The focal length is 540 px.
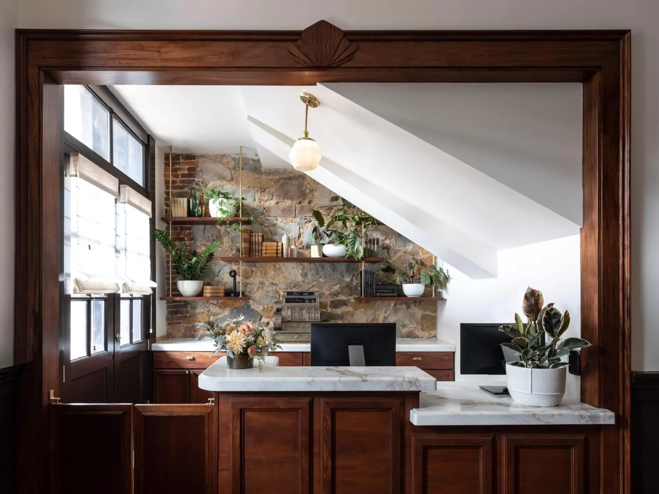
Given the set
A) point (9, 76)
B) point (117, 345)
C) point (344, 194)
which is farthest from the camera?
point (344, 194)

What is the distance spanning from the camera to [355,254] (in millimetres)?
5520

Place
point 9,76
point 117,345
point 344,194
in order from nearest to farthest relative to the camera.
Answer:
point 9,76 → point 117,345 → point 344,194

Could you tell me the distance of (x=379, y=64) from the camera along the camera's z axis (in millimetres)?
2513

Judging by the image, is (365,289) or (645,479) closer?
(645,479)

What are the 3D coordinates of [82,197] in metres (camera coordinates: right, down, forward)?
(-1.58, -0.32, 3.47)

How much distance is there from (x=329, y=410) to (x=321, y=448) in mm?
184

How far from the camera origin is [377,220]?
5930mm

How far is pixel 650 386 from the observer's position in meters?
2.53

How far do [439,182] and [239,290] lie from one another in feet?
9.80

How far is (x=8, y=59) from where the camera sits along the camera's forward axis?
2429 millimetres

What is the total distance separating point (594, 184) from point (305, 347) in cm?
321

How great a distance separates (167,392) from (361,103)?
11.6ft

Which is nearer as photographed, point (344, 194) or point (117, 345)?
point (117, 345)

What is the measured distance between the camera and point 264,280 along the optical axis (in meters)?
5.81

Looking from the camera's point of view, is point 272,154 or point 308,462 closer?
point 308,462

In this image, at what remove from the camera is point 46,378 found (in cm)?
256

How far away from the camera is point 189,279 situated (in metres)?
5.53

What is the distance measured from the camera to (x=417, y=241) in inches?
205

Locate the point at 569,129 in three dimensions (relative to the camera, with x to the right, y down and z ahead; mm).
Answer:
(1211, -594, 2762)

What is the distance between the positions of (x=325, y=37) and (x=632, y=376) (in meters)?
2.10

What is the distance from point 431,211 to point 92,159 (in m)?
2.53

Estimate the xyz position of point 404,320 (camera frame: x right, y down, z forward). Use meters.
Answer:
(0.81, 0.80, 5.89)
